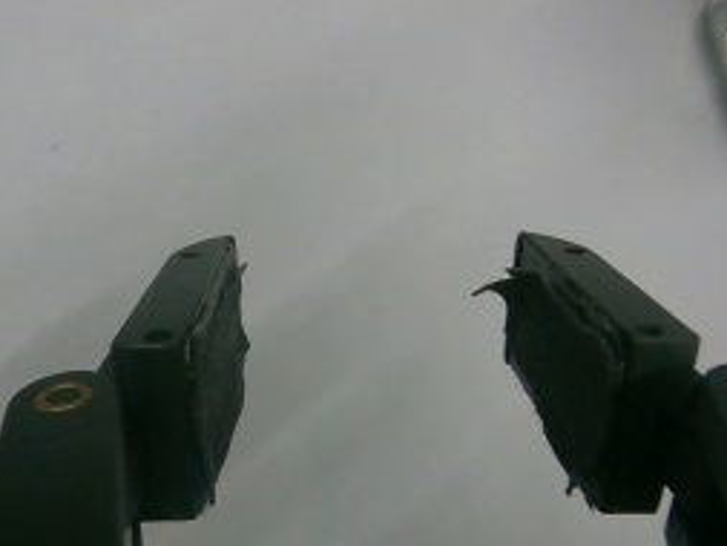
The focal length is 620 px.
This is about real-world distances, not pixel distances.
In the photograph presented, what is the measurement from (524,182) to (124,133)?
0.391ft

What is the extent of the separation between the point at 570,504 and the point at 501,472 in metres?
0.021

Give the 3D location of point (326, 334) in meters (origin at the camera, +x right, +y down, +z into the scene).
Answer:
(-0.010, 0.017, 0.168)

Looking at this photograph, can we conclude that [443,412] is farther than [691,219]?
No

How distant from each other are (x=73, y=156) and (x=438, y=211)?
0.105 meters

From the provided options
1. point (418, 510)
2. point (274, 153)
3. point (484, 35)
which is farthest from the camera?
point (484, 35)

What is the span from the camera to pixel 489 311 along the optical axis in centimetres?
17.9

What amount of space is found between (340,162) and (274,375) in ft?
0.215

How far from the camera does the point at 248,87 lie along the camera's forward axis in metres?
0.187

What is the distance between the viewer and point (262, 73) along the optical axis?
0.620 ft

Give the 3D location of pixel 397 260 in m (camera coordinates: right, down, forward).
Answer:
(0.010, -0.004, 0.179)

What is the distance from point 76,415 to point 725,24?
24.8cm

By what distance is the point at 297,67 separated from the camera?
0.629 feet

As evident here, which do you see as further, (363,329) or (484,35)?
(484,35)

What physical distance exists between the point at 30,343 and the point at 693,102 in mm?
218

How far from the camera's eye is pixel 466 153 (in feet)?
0.635

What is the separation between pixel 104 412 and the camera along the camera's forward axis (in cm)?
6.9

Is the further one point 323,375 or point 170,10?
point 170,10

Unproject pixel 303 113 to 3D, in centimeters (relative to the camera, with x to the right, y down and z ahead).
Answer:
(-1.8, -4.8, 18.7)

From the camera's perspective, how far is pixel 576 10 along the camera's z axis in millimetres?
218

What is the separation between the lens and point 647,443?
79 mm

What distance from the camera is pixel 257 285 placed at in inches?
6.63

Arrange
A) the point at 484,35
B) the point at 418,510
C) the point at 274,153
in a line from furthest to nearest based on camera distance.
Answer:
the point at 484,35, the point at 274,153, the point at 418,510
